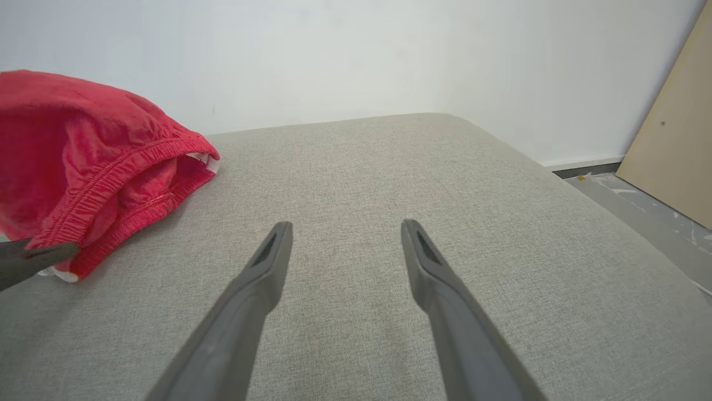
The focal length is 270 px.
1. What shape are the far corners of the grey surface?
Rounded
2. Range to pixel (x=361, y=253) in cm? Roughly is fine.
22 cm
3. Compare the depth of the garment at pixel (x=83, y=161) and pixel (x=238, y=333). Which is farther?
The garment at pixel (x=83, y=161)
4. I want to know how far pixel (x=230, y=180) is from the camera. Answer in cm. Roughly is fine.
30 cm
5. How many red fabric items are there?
One
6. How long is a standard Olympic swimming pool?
50 metres
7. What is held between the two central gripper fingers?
Nothing
